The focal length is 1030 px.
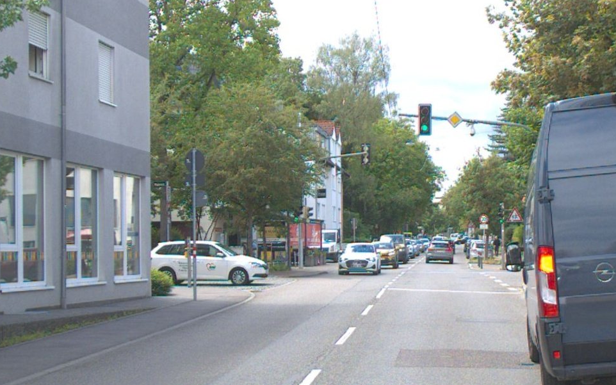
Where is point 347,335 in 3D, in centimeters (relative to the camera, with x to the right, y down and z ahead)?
(66, 228, 1714)

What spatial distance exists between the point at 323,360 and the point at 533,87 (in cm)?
902

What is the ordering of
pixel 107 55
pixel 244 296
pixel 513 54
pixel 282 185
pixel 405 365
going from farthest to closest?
pixel 282 185
pixel 244 296
pixel 107 55
pixel 513 54
pixel 405 365

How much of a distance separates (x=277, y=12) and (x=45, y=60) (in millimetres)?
35120

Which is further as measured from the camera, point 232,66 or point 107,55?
point 232,66

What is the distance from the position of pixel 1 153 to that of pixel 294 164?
82.8 feet

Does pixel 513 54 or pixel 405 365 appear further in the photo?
pixel 513 54

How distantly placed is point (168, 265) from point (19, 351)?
1956 cm

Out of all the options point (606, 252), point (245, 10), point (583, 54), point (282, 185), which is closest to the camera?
point (606, 252)

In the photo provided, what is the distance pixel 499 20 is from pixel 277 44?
3403 centimetres

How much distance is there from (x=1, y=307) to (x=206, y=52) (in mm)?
36814

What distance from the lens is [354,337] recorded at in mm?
16764

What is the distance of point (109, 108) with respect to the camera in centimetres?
2543

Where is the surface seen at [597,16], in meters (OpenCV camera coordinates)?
(5.29, -3.07, 18.78)

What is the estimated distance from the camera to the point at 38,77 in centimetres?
2202

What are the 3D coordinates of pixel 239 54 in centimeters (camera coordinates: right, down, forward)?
(-369, -714, 5670)

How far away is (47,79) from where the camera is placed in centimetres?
2249

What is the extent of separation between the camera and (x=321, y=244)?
68.0 metres

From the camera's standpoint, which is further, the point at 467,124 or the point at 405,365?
the point at 467,124

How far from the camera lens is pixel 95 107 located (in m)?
24.6

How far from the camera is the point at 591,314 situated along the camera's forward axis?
870 cm

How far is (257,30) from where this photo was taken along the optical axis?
52805mm

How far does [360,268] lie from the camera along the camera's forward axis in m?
46.6
